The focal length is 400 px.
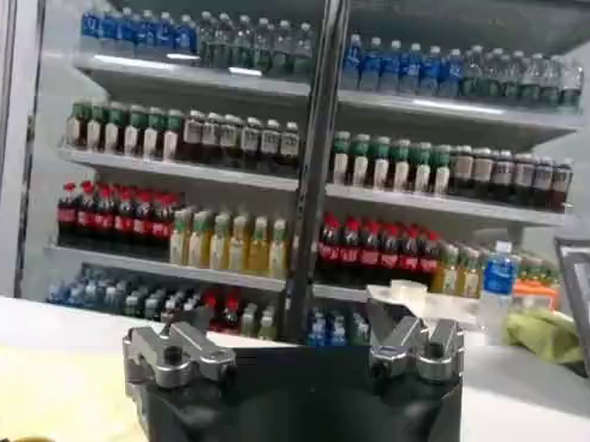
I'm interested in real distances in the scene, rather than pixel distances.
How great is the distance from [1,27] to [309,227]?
1964mm

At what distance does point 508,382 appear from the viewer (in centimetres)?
63.7

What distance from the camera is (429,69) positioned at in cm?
145.7

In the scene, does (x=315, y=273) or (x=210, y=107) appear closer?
(x=315, y=273)

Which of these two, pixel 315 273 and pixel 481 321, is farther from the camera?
pixel 315 273

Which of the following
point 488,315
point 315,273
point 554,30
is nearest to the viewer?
point 488,315

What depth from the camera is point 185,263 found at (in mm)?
1421

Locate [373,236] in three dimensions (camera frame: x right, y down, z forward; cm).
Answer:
(27.8, 5.4, 143.3)

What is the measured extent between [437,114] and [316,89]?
48.1 centimetres

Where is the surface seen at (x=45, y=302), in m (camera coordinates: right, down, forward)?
(-0.919, 0.298, 1.414)

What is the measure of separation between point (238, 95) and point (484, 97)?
3.025 feet

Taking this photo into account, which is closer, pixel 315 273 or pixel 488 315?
pixel 488 315

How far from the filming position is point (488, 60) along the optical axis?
58.13 inches

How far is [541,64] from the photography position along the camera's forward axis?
1.479 meters

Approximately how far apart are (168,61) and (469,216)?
1362mm

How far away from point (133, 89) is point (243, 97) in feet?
1.645

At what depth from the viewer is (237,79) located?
141.9cm

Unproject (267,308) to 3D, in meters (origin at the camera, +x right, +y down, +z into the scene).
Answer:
(-0.108, 0.336, 1.528)

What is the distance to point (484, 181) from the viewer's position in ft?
4.722

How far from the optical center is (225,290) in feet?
5.075

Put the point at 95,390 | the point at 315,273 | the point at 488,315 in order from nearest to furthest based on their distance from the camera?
1. the point at 95,390
2. the point at 488,315
3. the point at 315,273

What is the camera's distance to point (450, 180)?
1.466m

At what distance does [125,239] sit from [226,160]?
472mm
